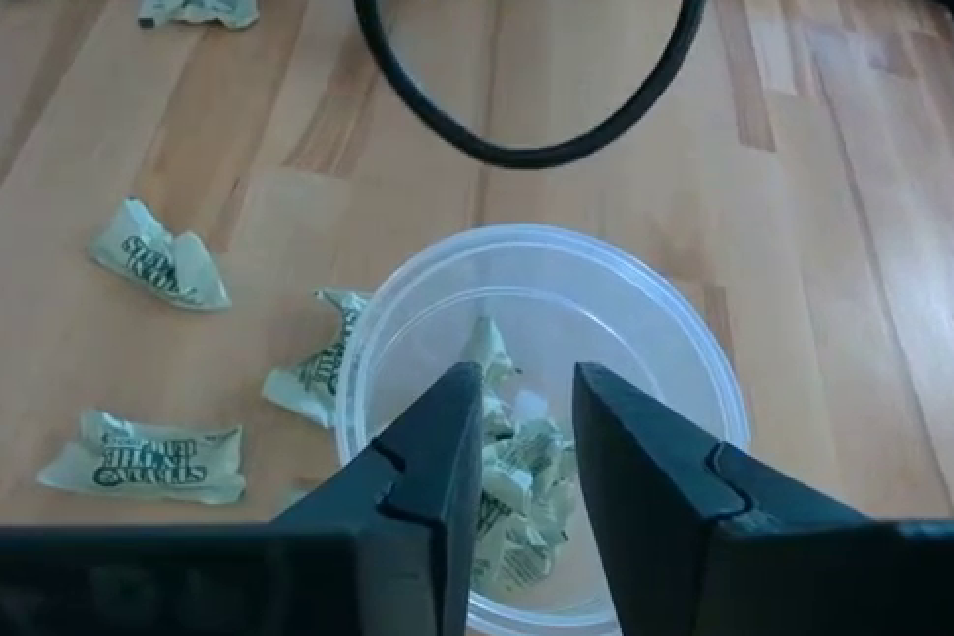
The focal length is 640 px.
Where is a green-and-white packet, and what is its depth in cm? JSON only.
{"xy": [132, 459], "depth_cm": 19.9}
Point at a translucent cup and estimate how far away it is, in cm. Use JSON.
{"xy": [583, 304], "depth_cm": 20.0}
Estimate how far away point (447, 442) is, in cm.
7.6
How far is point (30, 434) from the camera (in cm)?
20.3
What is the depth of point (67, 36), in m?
0.280
